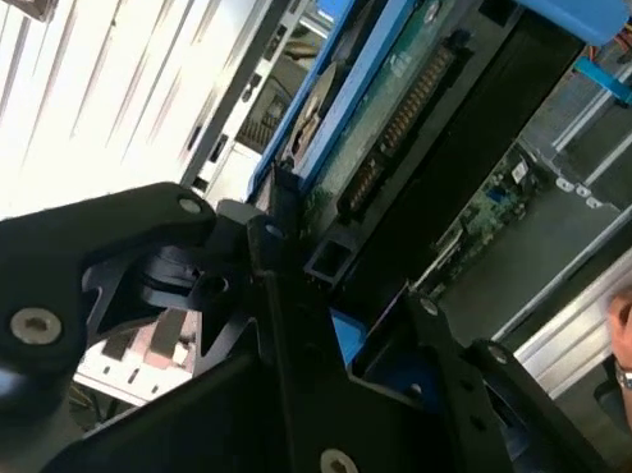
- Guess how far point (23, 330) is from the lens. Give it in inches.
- 2.6 in.
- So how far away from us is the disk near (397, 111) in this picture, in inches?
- 4.5 in.
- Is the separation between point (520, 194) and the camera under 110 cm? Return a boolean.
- True
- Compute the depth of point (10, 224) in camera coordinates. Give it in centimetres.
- 8.2 cm.
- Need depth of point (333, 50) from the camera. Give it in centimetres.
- 20.1 cm.
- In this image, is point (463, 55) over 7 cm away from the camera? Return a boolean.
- True
